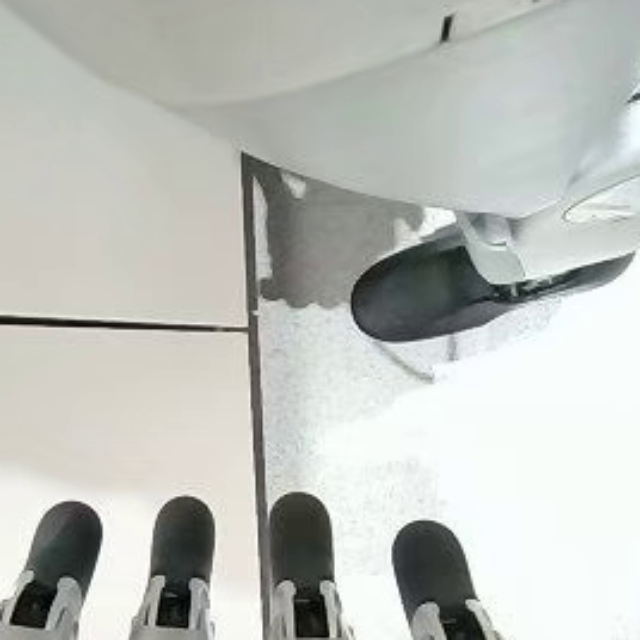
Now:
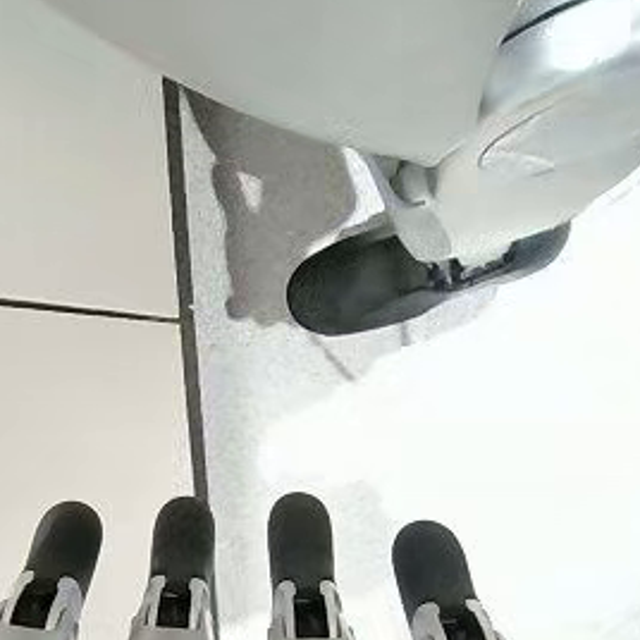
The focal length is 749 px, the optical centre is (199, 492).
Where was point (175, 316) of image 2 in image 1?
[242, 325]
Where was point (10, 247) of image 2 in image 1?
[95, 266]
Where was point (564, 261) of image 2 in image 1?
[627, 279]
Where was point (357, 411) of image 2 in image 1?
[411, 418]
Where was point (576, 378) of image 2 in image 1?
[636, 391]
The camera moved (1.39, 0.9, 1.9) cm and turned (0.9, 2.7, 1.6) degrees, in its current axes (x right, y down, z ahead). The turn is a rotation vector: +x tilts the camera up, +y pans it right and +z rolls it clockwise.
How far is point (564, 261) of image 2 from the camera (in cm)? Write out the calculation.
Match in image 1: (627, 279)
Lens distortion: too large to triangulate
Depth by eye ≈ 52.7 cm
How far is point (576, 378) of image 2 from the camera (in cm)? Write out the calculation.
Match in image 1: (636, 391)
Lens distortion: too large to triangulate
Depth by eye ≈ 53.2 cm
